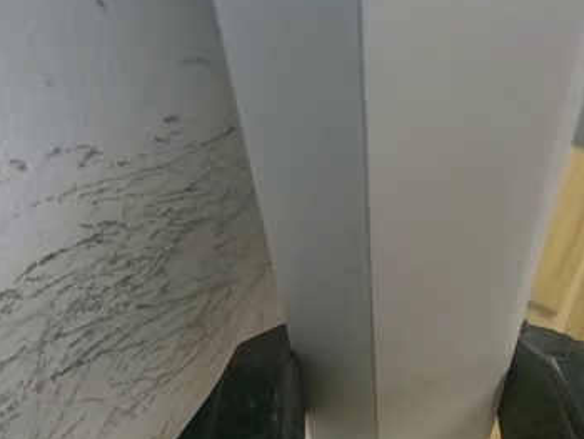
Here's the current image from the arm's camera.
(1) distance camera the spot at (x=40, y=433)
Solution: The distance from the camera to the spot at (x=40, y=433) is 3.5 in.
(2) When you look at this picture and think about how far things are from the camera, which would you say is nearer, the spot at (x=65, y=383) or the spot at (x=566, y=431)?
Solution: Of the spot at (x=566, y=431) and the spot at (x=65, y=383), the one nearer the lens is the spot at (x=566, y=431).
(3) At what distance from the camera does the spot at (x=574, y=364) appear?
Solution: The depth of the spot at (x=574, y=364) is 2.9 in.
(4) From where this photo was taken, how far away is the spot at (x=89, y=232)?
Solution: From the viewpoint of this photo, the spot at (x=89, y=232) is 3.4 in away.
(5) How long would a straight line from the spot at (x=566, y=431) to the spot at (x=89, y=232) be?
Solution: Measured in 3D, the distance from the spot at (x=566, y=431) to the spot at (x=89, y=232) is 2.4 in.
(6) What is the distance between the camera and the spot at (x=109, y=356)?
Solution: The distance between the camera and the spot at (x=109, y=356) comes out to 3.8 in.
